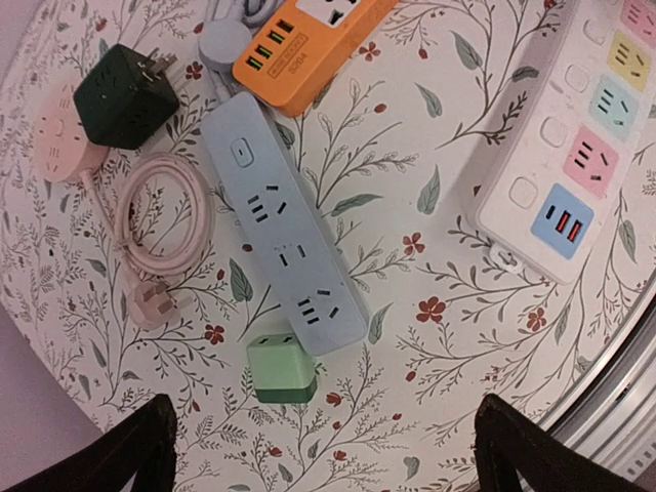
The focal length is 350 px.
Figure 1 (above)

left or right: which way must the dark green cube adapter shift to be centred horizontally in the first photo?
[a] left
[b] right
b
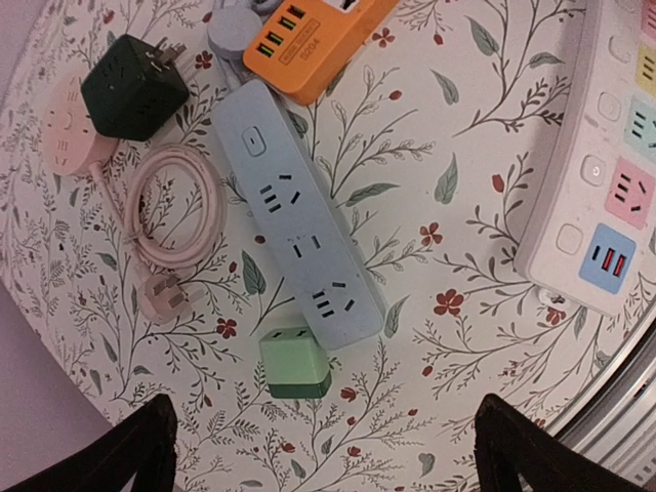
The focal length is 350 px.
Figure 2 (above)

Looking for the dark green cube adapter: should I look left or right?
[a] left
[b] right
a
